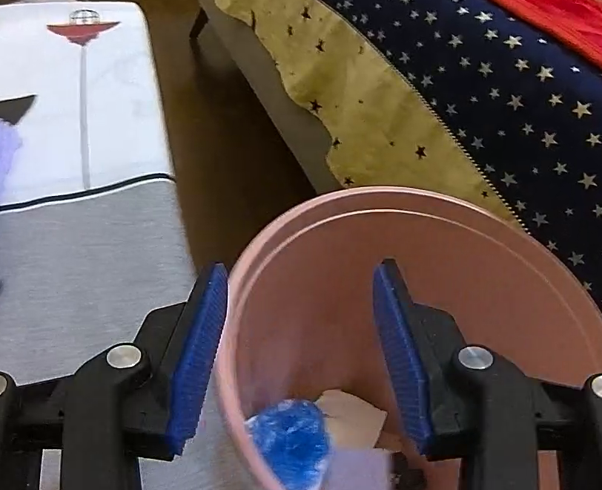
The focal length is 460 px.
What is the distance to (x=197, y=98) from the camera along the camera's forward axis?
1.013m

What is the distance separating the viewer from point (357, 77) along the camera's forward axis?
44.0 cm

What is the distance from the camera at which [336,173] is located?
1.571 feet

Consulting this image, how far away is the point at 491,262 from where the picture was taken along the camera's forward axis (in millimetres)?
319

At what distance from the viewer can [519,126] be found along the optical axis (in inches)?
11.55

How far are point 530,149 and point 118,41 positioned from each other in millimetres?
369

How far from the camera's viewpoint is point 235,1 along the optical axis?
724 millimetres

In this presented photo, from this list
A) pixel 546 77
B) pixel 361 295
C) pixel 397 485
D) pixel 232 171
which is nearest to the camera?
pixel 546 77

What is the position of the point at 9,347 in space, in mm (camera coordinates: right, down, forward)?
(-131, 53, 175)

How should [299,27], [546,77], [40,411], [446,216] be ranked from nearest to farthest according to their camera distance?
[40,411] → [546,77] → [446,216] → [299,27]

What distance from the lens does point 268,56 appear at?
68.1 cm

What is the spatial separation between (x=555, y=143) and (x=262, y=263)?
207 mm

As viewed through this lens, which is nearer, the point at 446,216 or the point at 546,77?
the point at 546,77

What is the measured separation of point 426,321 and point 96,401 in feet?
0.215

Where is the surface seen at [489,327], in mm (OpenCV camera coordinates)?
(147, 70, 336)

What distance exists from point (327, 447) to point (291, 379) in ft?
0.235

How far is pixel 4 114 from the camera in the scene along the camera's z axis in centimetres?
28.0

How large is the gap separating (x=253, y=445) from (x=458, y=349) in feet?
0.397

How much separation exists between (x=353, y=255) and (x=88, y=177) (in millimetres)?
183

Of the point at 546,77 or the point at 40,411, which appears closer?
the point at 40,411

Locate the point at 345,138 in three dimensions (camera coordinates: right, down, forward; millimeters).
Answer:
(46, -109, 459)

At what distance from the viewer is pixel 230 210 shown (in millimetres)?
796

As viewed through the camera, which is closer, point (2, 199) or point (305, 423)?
point (2, 199)
